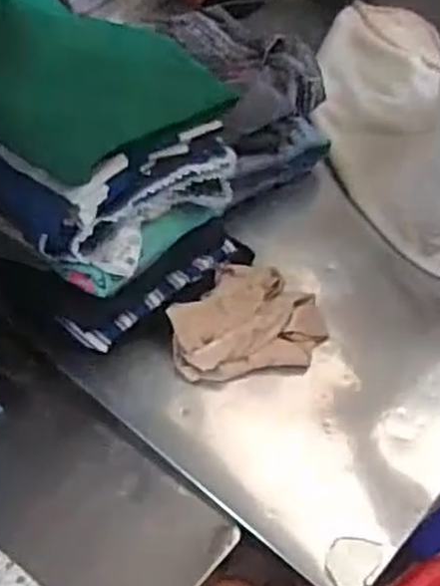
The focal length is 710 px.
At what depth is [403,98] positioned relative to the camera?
0.950 metres

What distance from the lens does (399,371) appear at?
826mm

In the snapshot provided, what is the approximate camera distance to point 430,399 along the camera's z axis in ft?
2.269

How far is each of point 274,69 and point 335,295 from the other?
0.264 m

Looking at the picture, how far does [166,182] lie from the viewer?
598 millimetres

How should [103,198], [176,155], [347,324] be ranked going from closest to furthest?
[103,198] → [176,155] → [347,324]

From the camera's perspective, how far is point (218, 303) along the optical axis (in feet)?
2.268

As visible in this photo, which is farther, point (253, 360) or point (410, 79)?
point (410, 79)

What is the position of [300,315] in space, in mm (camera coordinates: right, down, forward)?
(80, 23, 701)

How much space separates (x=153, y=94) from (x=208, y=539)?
36.3 cm

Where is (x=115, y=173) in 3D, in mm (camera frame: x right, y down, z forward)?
(-83, -93, 570)

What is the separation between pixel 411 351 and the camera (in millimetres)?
818

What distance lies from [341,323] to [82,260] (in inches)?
14.85

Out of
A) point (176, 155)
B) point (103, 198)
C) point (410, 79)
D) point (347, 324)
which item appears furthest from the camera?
point (410, 79)

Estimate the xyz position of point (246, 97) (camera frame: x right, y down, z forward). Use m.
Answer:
(0.028, -0.205, 0.767)

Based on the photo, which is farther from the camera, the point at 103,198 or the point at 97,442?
the point at 97,442

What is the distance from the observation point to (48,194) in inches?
21.87

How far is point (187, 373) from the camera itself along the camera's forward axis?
664 mm

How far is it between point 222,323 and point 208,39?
37.1 centimetres

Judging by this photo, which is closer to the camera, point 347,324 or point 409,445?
point 409,445

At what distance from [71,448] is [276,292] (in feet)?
0.826

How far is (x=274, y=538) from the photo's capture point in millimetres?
579

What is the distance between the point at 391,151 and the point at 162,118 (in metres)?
0.411
